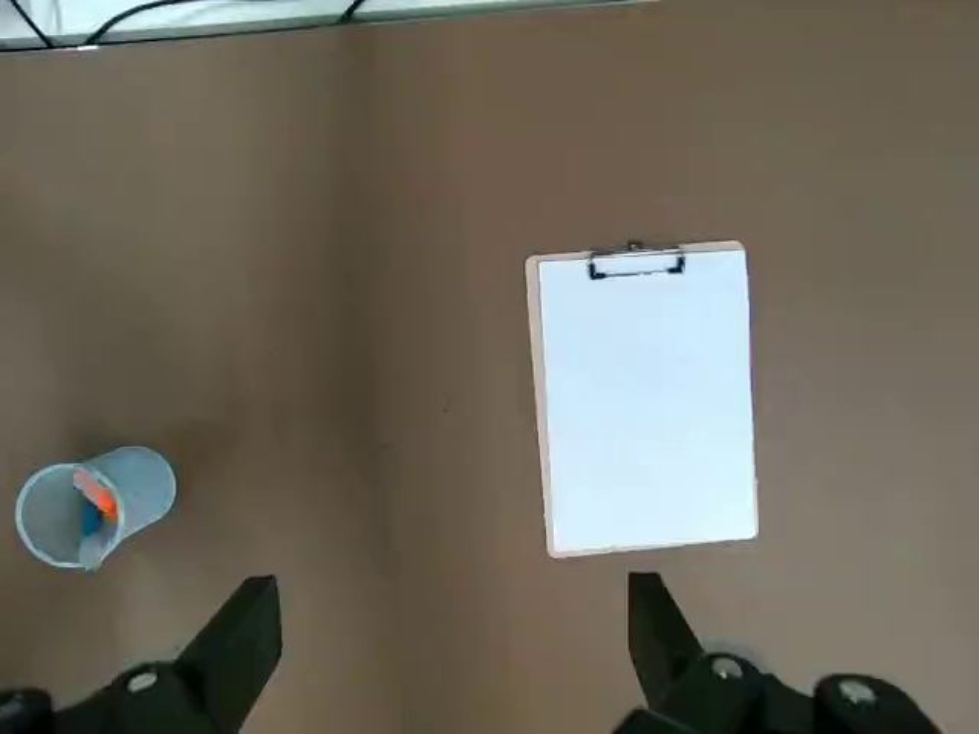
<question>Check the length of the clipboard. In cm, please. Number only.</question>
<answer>30.8</answer>
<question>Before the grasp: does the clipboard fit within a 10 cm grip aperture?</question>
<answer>no</answer>
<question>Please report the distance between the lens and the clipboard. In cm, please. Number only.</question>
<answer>60.2</answer>
